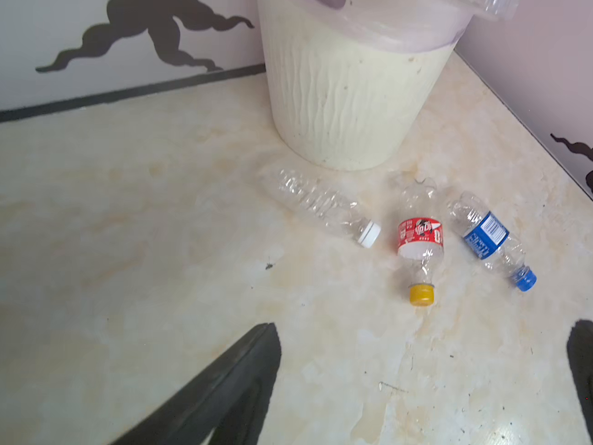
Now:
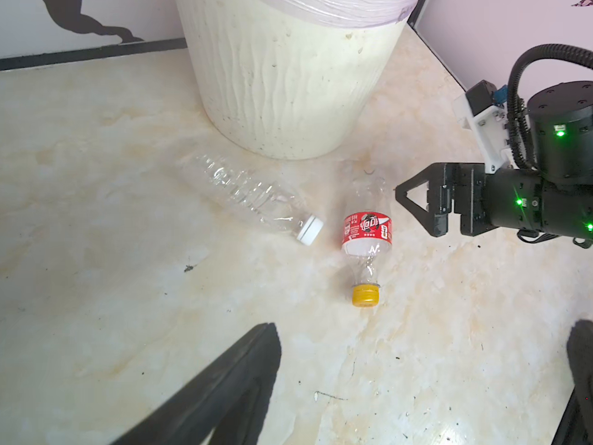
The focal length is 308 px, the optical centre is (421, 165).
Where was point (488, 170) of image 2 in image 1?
moved
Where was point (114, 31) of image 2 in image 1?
[202, 63]
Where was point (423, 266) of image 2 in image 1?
[471, 271]
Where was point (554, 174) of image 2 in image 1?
moved
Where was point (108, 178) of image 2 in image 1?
[203, 187]
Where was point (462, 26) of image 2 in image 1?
[499, 41]
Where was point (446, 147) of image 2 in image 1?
[487, 157]
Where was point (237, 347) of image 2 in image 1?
on the gripper
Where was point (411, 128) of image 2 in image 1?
[454, 140]
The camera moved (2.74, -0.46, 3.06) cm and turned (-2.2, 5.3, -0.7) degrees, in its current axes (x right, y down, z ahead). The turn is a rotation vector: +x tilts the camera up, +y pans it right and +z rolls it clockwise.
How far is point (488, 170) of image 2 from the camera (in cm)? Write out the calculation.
In image 1: it moved, so can't triangulate
Estimated depth ~ 31.4 cm
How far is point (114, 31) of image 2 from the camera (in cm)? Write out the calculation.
In image 1: (202, 63)
Lens distortion: small, but non-square pixels can throw off triangulation
Estimated depth ~ 41.9 cm
